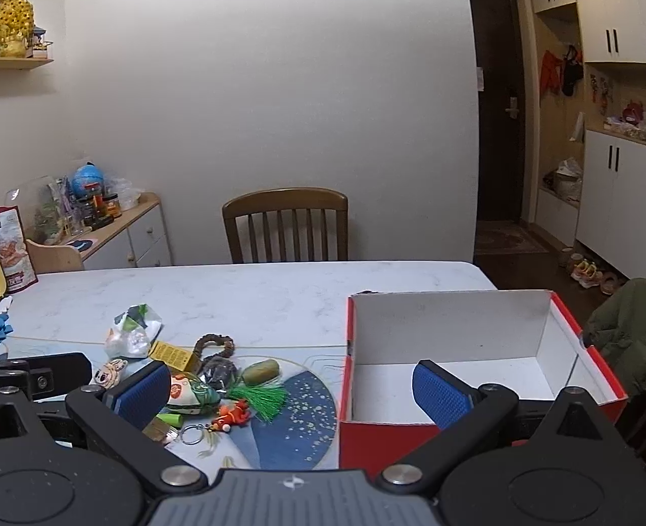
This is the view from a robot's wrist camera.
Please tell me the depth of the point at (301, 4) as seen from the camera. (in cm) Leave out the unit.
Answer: 114
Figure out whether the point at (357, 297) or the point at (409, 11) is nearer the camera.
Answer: point at (357, 297)
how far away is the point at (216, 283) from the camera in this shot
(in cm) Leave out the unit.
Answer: 75
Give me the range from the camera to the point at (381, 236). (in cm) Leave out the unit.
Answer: 150
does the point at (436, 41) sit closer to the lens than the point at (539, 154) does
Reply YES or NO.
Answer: YES.
